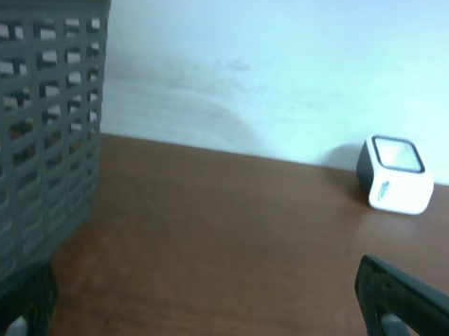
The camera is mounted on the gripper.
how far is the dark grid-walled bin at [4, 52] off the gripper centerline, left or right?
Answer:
Left 5.4 inches
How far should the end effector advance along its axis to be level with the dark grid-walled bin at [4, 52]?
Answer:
Approximately 5.7 inches
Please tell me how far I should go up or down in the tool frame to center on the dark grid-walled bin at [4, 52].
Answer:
Up 2.0 inches
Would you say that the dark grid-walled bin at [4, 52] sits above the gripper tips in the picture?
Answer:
Yes
